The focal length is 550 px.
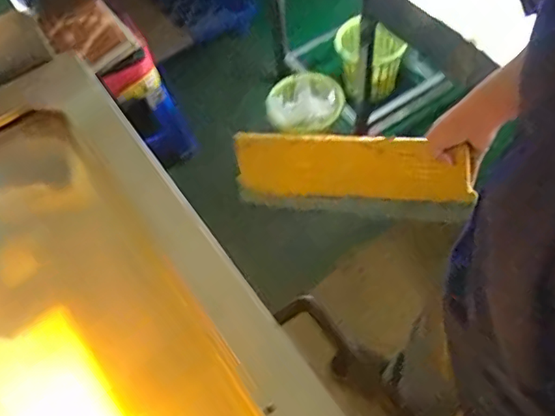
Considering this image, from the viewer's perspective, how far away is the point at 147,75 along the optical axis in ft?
5.62

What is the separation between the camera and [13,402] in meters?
0.79

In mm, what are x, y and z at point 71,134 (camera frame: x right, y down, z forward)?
(-347, -124, 929)

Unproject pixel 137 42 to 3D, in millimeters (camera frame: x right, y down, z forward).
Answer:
(-409, -485, 1610)

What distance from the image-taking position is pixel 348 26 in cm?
196.1

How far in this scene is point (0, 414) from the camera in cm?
77.3

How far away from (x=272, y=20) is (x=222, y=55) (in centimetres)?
23.7

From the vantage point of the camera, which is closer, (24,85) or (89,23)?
(24,85)

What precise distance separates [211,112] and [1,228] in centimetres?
114.6

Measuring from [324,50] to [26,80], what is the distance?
57.45 inches

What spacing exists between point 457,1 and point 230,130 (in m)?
0.93

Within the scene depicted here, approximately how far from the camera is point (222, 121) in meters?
2.03

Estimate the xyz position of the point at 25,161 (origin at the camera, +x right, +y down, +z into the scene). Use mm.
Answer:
(-426, -78, 937)

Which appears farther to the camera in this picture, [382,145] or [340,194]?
[340,194]

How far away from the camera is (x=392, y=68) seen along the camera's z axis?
6.398ft

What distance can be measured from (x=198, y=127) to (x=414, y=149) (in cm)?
133.7

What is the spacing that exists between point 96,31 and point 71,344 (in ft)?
3.49

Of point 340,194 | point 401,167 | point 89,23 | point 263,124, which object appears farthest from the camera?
point 263,124

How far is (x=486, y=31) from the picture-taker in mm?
1456

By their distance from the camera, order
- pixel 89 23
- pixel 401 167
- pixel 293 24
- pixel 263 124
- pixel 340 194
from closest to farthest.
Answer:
pixel 401 167
pixel 340 194
pixel 89 23
pixel 293 24
pixel 263 124

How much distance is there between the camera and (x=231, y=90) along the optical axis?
80.13 inches

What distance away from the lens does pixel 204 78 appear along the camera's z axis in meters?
2.05

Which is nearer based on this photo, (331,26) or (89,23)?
(89,23)
